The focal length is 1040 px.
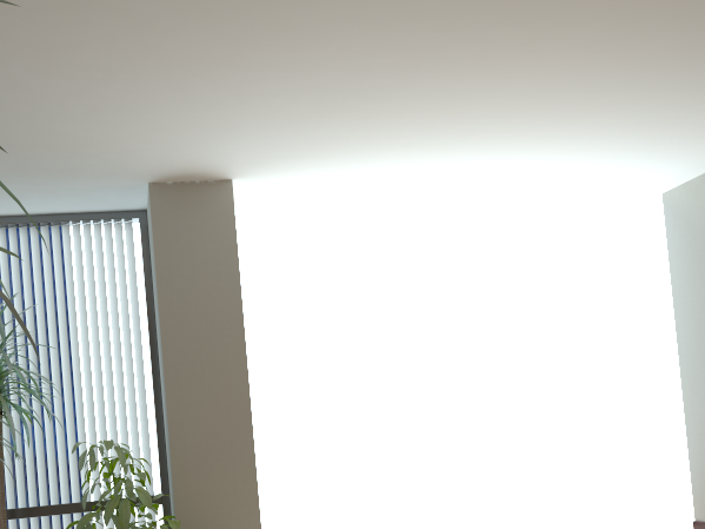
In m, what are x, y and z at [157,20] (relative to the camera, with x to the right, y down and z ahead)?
(-0.88, -1.08, 4.80)

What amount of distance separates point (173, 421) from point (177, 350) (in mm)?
504

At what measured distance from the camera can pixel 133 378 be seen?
817 centimetres

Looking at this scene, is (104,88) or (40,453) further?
(40,453)

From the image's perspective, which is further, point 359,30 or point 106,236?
point 106,236

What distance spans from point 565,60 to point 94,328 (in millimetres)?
4287

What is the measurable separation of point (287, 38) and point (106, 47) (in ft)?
2.82

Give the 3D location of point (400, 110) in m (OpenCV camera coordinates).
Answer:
(0.29, -0.92, 6.42)

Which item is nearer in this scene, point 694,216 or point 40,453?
point 40,453

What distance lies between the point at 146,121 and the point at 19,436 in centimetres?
309

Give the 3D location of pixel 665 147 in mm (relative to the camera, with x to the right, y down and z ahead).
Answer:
(2329, -853, 7942)

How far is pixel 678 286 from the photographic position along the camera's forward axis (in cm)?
934

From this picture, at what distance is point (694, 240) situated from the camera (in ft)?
29.7

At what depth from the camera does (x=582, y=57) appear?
5.81 m

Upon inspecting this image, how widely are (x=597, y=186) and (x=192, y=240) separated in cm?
361

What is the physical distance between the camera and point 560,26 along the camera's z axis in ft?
17.5

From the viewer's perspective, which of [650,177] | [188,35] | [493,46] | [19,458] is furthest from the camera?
[650,177]

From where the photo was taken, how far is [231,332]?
24.5ft

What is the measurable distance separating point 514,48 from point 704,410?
4.67m

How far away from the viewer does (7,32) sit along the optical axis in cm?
476

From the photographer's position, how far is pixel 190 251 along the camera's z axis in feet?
24.6

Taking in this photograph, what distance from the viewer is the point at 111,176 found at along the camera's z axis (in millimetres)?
7267

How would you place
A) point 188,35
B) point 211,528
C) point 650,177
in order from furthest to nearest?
1. point 650,177
2. point 211,528
3. point 188,35
